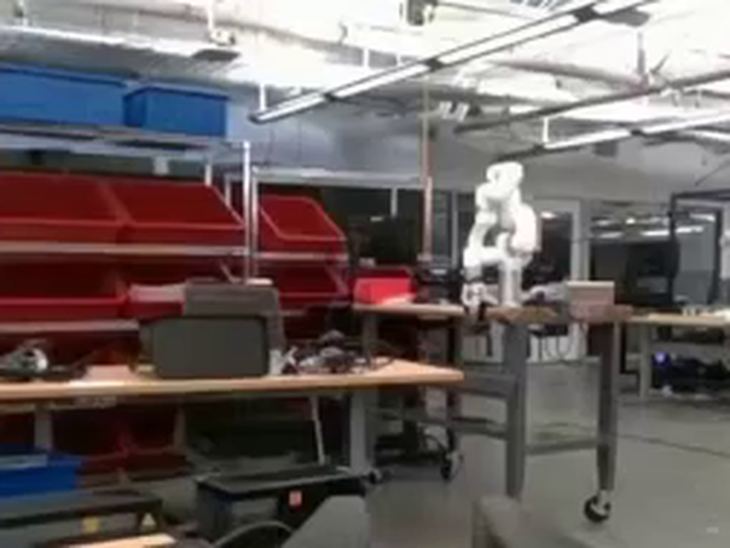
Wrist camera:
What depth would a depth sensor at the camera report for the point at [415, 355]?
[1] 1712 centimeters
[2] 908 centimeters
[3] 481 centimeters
[3]

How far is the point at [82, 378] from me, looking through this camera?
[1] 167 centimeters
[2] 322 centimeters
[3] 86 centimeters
[2]

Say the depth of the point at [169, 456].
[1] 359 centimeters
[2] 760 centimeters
[1]

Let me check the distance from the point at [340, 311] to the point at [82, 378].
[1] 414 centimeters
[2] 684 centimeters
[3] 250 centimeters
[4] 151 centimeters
[4]

